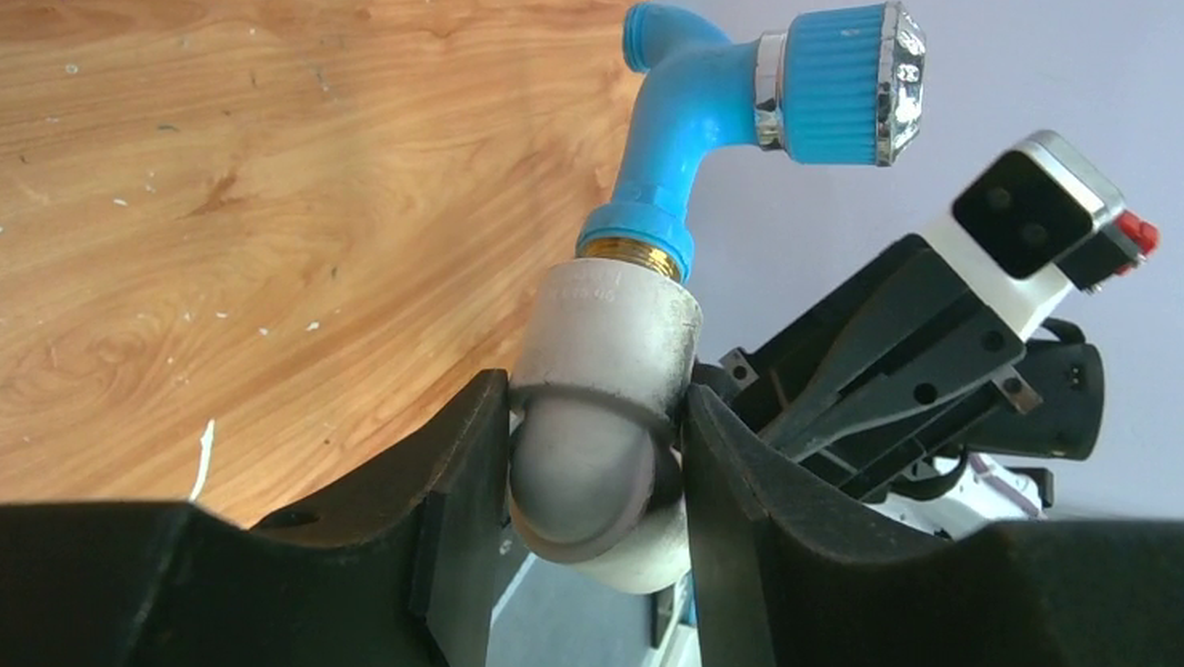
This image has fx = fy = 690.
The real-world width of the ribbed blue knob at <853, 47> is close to 3cm.
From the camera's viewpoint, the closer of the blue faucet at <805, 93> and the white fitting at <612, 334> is the white fitting.
